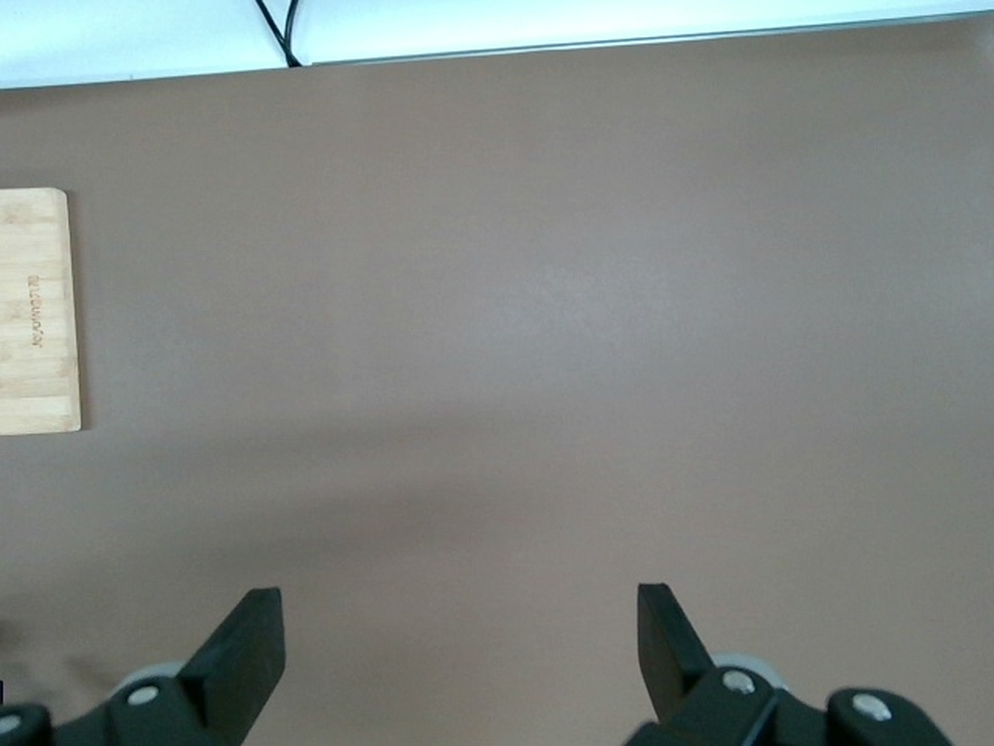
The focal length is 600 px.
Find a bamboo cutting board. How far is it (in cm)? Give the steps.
Position in the image: (39, 369)
Edges: (40, 188), (40, 432)
Size in the image = 432 - 188 = 244 px
True size ≈ 24.1 cm
Distance from the camera = focal length · true size / size in the image = 600 · 24.1 / 244 = 59.3 cm
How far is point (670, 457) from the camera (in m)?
0.61
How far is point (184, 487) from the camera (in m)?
0.61
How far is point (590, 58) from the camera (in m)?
0.60
